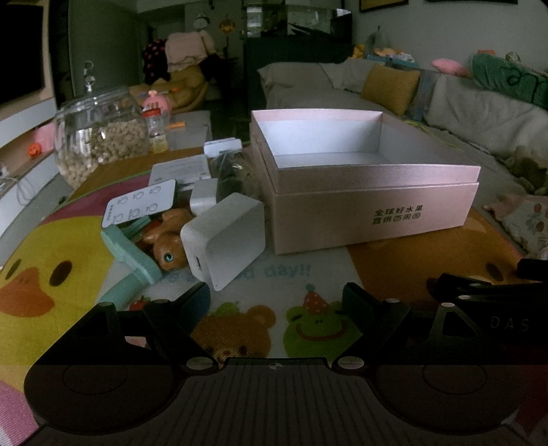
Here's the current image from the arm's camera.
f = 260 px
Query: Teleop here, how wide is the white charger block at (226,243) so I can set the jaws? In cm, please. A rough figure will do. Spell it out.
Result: six centimetres
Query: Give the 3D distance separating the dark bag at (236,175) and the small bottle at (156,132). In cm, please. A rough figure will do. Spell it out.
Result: sixty-one centimetres
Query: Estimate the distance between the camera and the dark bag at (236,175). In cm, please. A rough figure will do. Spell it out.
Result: twenty-six centimetres
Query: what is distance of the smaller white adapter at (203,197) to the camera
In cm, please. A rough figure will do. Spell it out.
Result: twenty centimetres
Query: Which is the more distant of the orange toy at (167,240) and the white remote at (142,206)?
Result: the white remote
